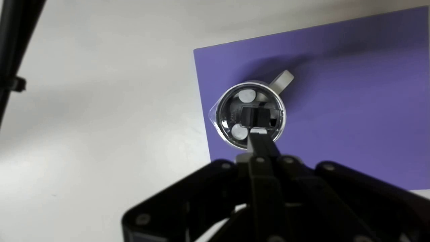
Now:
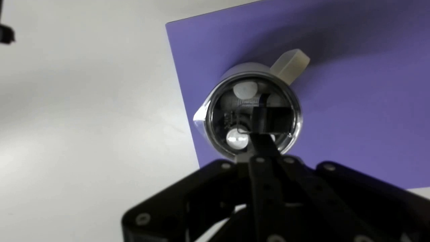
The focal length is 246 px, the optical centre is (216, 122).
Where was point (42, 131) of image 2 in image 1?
[92, 127]
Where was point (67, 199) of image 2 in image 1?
[102, 185]
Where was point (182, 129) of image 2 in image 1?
[200, 130]
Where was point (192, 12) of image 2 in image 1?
[213, 42]
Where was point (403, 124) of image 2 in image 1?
[378, 134]
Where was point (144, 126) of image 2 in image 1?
[170, 127]
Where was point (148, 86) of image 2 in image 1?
[177, 95]
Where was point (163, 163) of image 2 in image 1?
[182, 158]
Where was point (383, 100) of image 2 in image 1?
[359, 114]
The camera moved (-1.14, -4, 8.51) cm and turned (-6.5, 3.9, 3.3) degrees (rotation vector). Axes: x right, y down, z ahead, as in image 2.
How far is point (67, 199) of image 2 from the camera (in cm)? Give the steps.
Match in image 1: (102, 185)
Lens distortion: small
Corrected for the turn = (102, 185) rotated by (6.5, -3.9, -3.3) degrees = (87, 165)
Parallax in y = 165 - 199 = -34 px
Pixels from centre = 165 - 122 = 43 px
Depth = (focal length · move down - pixels from centre · move ahead) / parallax = (246 · (-4) - 43 · 8.51) / (-34) = (-984 - 365.93) / (-34) = -1349.93 / (-34) = 39.7 cm
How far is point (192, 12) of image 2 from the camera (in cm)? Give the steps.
Match in image 1: (213, 42)
Lens distortion: small
Corrected for the turn = (213, 42) rotated by (6.5, -3.9, -3.3) degrees = (190, 10)
Parallax in x = 190 - 192 = -2 px, too small to triangulate
Estimated depth ≈ 28.4 cm
